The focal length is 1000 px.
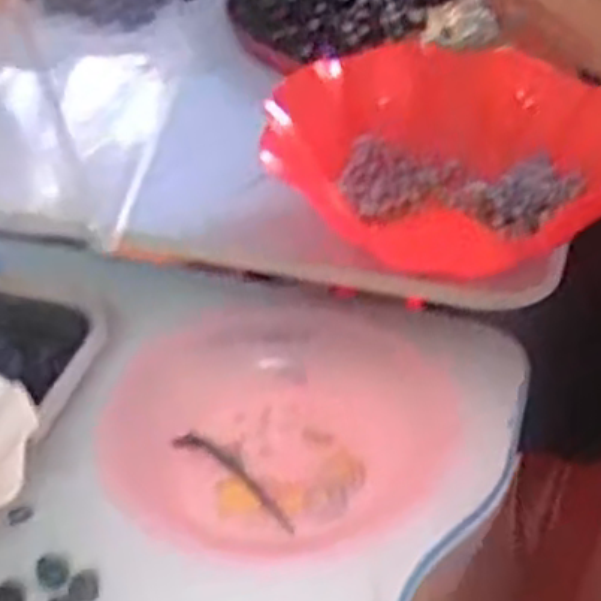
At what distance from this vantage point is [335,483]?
563 mm

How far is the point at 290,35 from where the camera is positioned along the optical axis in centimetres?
83.8

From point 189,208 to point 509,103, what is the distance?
0.317 meters

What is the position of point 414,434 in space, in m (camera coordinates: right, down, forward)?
(0.070, 0.082, 0.608)

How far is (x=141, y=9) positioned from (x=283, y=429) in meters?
0.476

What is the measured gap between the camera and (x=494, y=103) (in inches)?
27.62

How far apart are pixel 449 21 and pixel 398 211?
0.324 meters

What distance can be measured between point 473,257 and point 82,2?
0.481 meters

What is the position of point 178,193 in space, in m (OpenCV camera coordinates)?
(-0.099, -0.088, 0.891)

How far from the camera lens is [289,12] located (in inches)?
33.96

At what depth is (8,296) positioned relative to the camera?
25.47 inches

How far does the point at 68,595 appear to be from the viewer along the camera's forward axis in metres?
0.522

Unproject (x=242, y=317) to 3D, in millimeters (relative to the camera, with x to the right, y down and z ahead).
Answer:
(-34, 12, 648)

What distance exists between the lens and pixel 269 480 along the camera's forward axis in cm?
57.2

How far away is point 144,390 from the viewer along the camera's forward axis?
2.007 feet

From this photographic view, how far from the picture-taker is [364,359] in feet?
2.157
